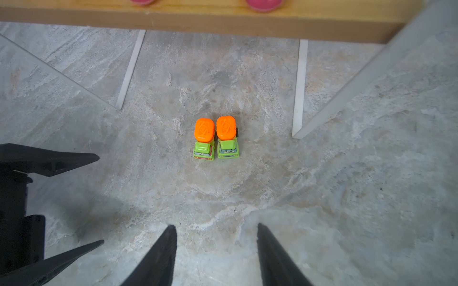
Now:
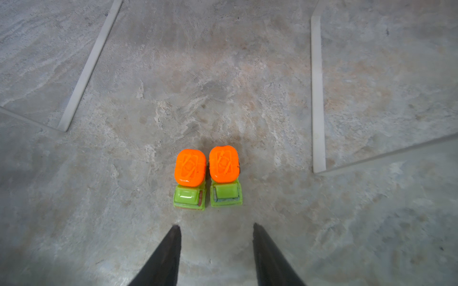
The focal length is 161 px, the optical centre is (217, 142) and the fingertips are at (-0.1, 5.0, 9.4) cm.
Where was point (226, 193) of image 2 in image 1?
[226, 146]
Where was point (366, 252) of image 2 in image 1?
[325, 189]
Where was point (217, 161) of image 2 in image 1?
[221, 125]
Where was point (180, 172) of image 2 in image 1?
[197, 132]
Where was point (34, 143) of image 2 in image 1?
[101, 118]
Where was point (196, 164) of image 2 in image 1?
[208, 127]
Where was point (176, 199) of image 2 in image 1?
[195, 150]
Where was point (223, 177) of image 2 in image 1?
[225, 135]
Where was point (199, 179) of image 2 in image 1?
[210, 137]
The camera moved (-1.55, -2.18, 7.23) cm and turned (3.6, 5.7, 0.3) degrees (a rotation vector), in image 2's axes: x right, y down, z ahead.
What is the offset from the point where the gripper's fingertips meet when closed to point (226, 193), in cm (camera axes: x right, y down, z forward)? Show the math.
Match in image 1: (226, 146)
Lens distortion: small, but non-square pixels can throw off triangulation
Depth by eye ≈ 13.3 cm
Right of the camera ≈ 0.7 cm
Down from the camera ≈ 4.0 cm
From the fingertips = (right, down, depth) - fingertips = (0.7, 4.0, 13.3) - (-0.1, 5.0, 9.4) = (0.8, -1.0, 3.9) cm
Between the fingers? no
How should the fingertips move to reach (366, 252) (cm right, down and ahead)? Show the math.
Match in image 1: (325, 189)
Lens distortion: small
Corrected for the turn = (325, 189) rotated by (-3.6, -5.7, -0.3) degrees = (305, 197)
Disparity in x = 305 - 366 = -61 px
Pixels from centre = 305 - 217 = 88 px
Depth = (focal length * move right - pixels from centre * move ahead) / disparity = (161 * (-1.55) - 88 * 7.23) / (-61) = (-249.55 - 636.24) / (-61) = -885.79 / (-61) = 14.5 cm
Right of the camera ≈ 13.6 cm
Down from the camera ≈ 9.3 cm
From the fingertips = (right, down, depth) - fingertips = (13.6, 9.3, 14.5) - (-0.1, 5.0, 9.4) = (13.7, 4.3, 5.1) cm
Between the fingers? no
